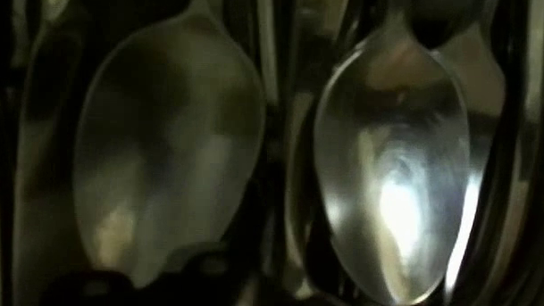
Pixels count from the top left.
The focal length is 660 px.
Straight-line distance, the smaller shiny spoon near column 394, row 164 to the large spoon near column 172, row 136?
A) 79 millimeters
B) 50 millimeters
B
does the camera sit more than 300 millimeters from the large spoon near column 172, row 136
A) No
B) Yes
A
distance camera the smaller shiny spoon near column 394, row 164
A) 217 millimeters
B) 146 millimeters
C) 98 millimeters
B
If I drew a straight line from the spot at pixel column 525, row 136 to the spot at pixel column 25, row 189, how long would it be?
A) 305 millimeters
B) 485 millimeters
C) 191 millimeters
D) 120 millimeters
D
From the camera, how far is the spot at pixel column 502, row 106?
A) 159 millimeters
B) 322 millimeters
A
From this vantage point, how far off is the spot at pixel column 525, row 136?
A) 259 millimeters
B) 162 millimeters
B
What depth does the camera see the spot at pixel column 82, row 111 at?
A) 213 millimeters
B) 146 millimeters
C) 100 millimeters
B
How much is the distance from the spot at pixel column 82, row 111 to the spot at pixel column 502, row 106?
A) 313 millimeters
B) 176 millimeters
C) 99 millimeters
C
